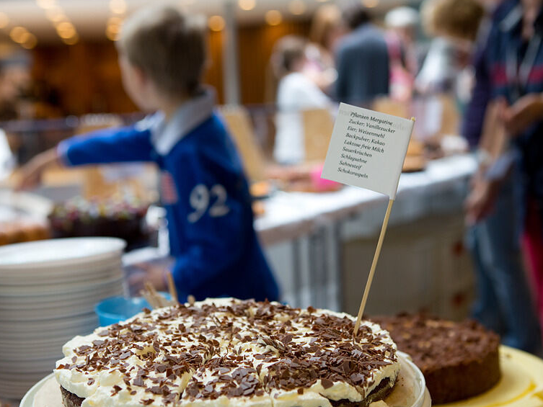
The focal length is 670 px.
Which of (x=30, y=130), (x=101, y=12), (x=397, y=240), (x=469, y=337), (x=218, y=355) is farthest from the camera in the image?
(x=101, y=12)

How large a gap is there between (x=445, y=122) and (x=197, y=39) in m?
3.95

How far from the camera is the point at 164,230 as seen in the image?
266cm

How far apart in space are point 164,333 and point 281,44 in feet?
19.2

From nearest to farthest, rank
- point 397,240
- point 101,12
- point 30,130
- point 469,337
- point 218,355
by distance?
point 218,355
point 469,337
point 30,130
point 397,240
point 101,12

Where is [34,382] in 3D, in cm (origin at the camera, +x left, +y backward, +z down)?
(46, -130, 35)

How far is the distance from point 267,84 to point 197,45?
1430 cm

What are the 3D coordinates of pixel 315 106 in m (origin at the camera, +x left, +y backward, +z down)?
(-0.32, -4.85, -0.70)

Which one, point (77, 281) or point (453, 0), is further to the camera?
point (453, 0)

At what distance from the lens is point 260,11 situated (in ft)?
50.6

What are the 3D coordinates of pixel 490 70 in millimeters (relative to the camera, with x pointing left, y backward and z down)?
(-900, -2739, -545)

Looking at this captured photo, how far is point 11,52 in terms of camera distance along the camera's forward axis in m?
17.8

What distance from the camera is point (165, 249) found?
7.65ft

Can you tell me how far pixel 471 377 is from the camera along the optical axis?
1206 mm

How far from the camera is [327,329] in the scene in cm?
103

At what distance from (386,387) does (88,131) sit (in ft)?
10.6

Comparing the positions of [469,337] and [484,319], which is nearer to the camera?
[469,337]

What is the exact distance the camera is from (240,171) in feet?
6.80

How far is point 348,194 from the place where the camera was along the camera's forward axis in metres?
3.67

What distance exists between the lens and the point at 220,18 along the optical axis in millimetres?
15708

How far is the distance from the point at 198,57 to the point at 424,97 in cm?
388

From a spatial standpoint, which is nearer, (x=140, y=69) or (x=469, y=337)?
(x=469, y=337)

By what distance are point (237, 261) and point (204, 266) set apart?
0.21 m
